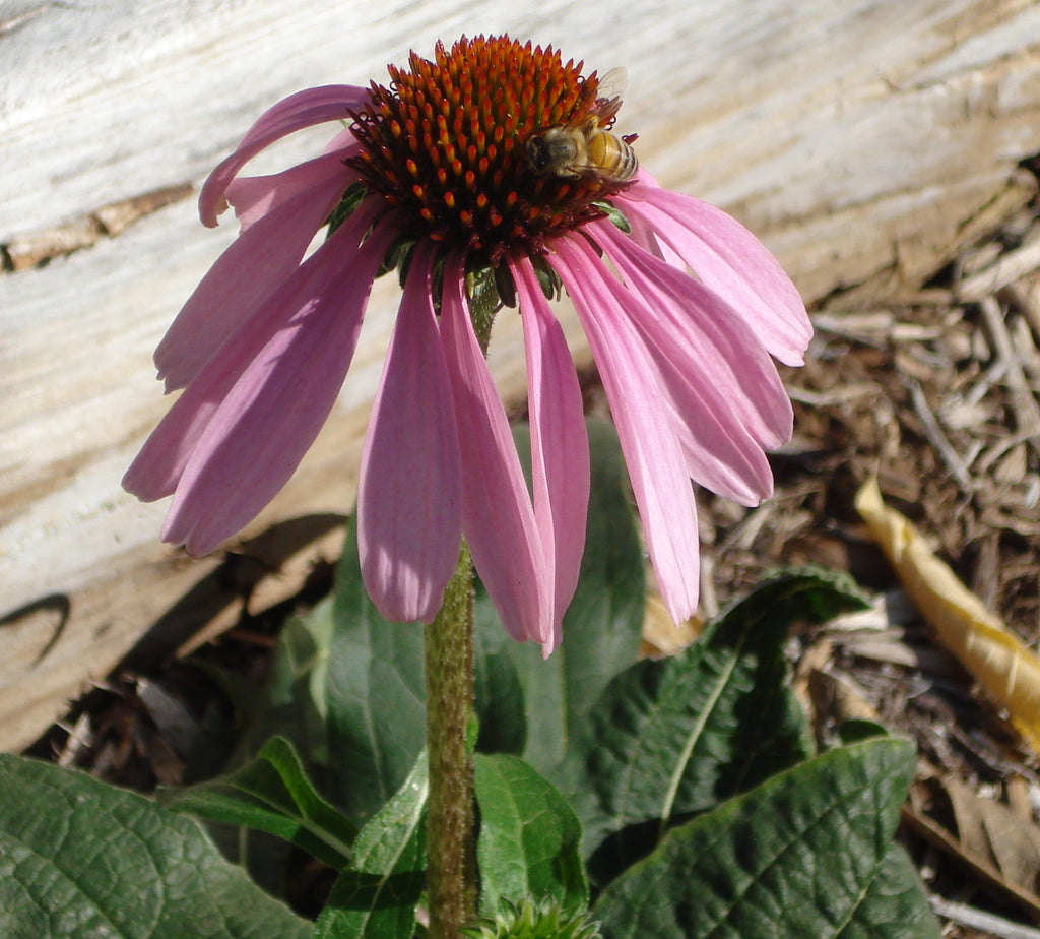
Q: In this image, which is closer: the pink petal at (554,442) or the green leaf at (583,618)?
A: pink petal
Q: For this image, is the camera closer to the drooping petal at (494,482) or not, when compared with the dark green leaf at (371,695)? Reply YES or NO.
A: YES.
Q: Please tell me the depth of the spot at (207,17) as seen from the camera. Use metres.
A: 0.263
